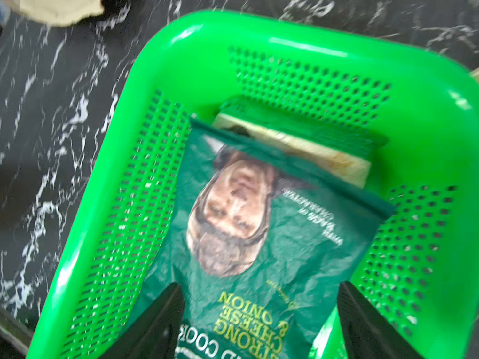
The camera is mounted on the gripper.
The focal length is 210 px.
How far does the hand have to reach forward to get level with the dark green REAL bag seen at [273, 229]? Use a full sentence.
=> The axial distance from the jaws to the dark green REAL bag seen at [273, 229] is 8.9 cm.
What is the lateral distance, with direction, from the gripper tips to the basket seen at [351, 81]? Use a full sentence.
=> The lateral shift required before the jaws line up with the basket seen at [351, 81] is 6.6 cm right.
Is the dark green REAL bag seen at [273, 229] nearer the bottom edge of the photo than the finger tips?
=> No.
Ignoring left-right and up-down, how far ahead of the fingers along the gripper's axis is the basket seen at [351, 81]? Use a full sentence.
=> Projected onto the approach axis, the distance from the fingertips to the basket seen at [351, 81] comes to 10.9 cm.
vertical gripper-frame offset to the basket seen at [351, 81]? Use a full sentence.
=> In the gripper's frame, the basket seen at [351, 81] sits relative to its pointing line, up or down, at 7.2 cm up.
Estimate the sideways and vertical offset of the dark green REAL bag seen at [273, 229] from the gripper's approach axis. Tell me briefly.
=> You'd move 1.0 cm right and 4.3 cm down.
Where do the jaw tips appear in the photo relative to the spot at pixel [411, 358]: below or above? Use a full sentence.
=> In the photo, the jaw tips are above the spot at pixel [411, 358].
